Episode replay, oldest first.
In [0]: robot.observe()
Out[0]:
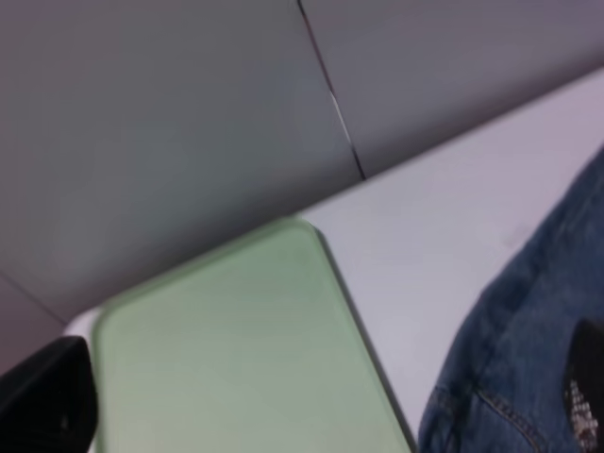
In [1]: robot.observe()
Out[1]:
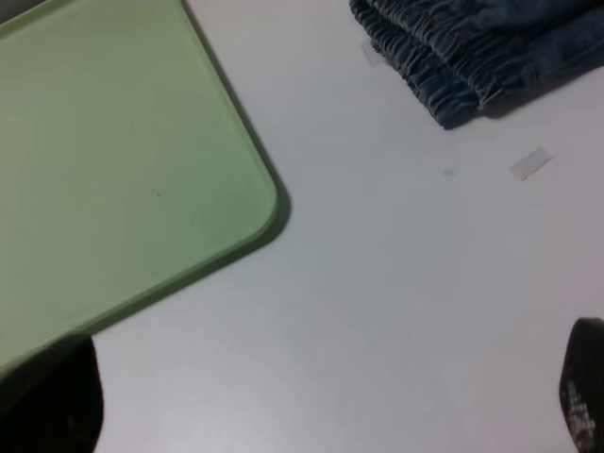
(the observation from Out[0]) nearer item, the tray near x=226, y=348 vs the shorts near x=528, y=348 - The shorts
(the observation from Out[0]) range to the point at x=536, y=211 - 51 centimetres
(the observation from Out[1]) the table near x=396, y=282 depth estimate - 37 centimetres
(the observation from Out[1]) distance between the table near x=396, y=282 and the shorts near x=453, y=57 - 16 centimetres
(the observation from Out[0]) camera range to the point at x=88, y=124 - 50 centimetres
